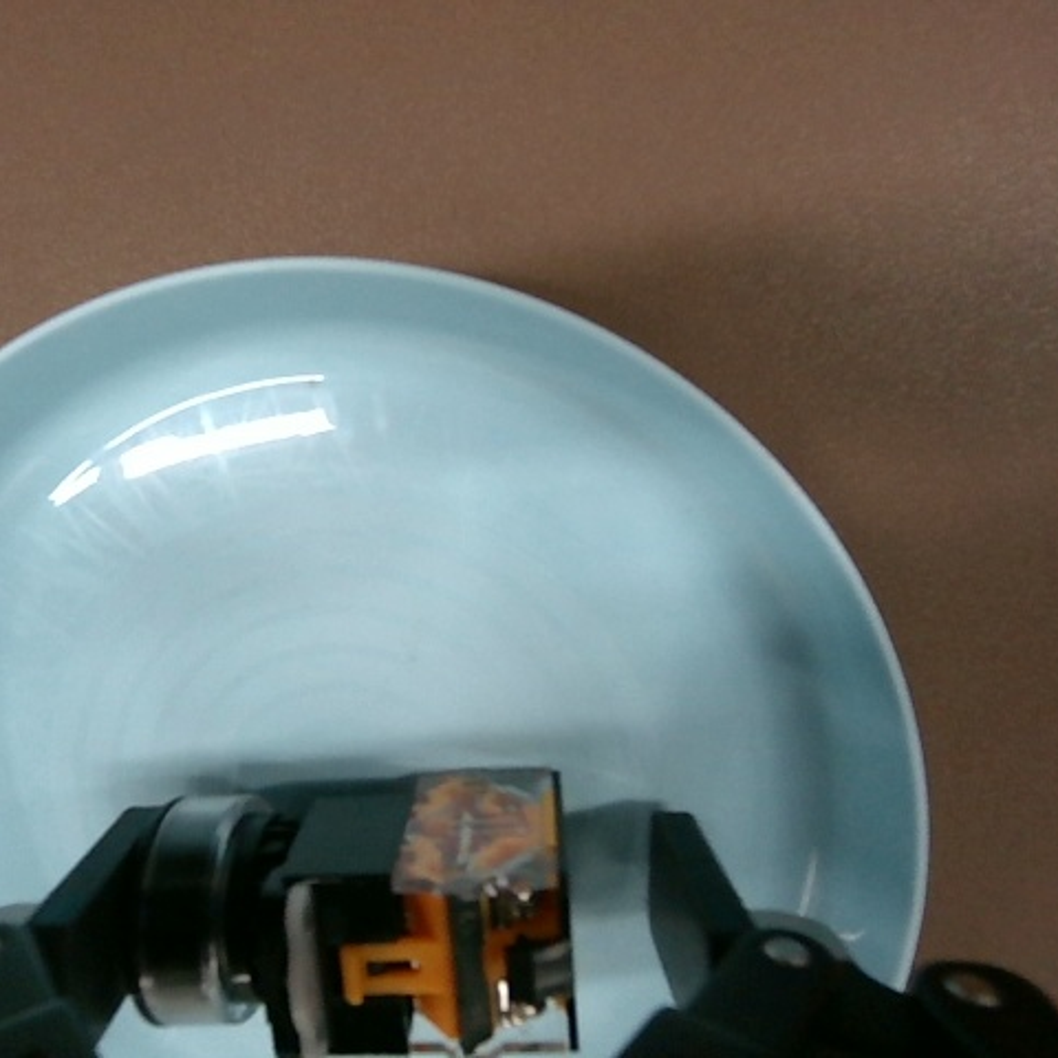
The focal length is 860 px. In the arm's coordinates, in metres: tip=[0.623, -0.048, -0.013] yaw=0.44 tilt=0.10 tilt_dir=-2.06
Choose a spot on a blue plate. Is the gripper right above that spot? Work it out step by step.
Blue plate: at (16, 554)
Going straight down, the gripper lands at: (409, 861)
Error right in the image ≈ -0.064 m
Error up in the image ≈ 0.063 m
Image right, in the arm's axes = (cos(yaw), sin(yaw)) = (cos(0.44), sin(0.44)) = (0.905, 0.426)
Image up, in the arm's axes = (-sin(yaw), cos(yaw)) = (-0.426, 0.905)
Move = error right × image right + error up × image up = -0.064 × (0.905, 0.426) + 0.063 × (-0.426, 0.905) = (-0.085, 0.030) m
Goal = tip + move = (0.623, -0.048) + (-0.085, 0.030) = (0.538, -0.018) m
Length of the move = √((-0.085)² + 0.030²) = 0.090 m
Lined up (within 0.02 m)? 0.090 ≥ 0.02, so no
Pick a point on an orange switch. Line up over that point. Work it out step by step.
Orange switch: at (437, 918)
Going straight down, the gripper lands at: (409, 861)
Error right in the image ≈ 0.010 m
Error up in the image ≈ 0.016 m (measured parallel to the ground, though from here the point appears below the landing spot)
Image right, in the arm's axes = (cos(yaw), sin(yaw)) = (cos(0.44), sin(0.44)) = (0.905, 0.426)
Image up, in the arm's axes = (-sin(yaw), cos(yaw)) = (-0.426, 0.905)
Move = error right × image right + error up × image up = 0.010 × (0.905, 0.426) + 0.016 × (-0.426, 0.905) = (0.002, 0.019) m
Goal = tip + move = (0.623, -0.048) + (0.002, 0.019) = (0.625, -0.029) m
Length of the move = √(0.002² + 0.019²) = 0.019 m
Already lined up (within 0.02 m)? 0.019 < 0.02, so yes
